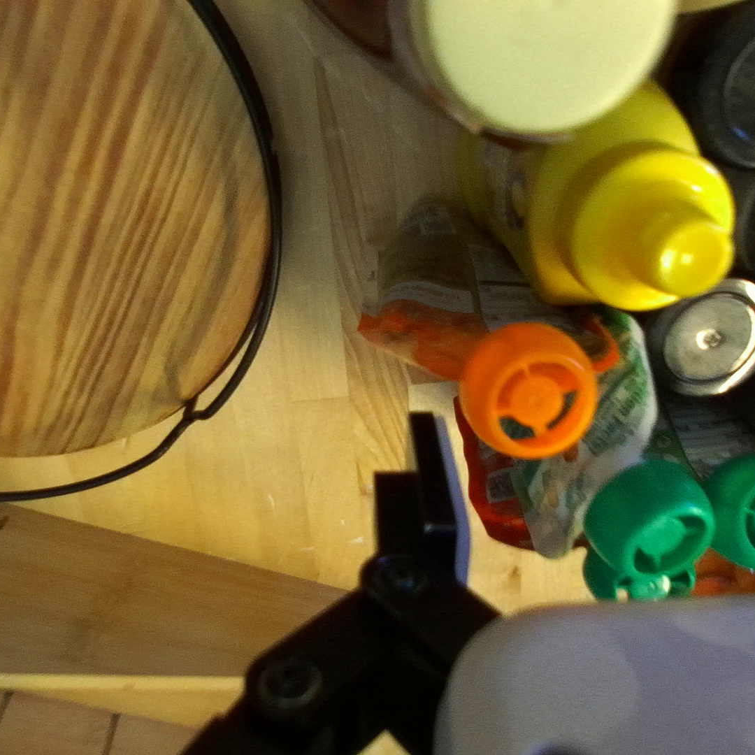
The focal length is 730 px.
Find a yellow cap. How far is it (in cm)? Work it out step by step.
Pixel: (651, 240)
Endpoints: (649, 309), (652, 148)
Size in the image = √((652 - 649)² + (309 - 148)²) = 161 px
Physical size ≈ 3.9 cm
Depth = focal length × physical size / size in the image = 730 × 3.9 / 161 = 17.7 cm
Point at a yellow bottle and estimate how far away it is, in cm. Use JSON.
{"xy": [605, 205], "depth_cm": 17.8}
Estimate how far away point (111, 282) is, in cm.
29.7
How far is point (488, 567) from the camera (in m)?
0.41
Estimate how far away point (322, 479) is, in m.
0.38
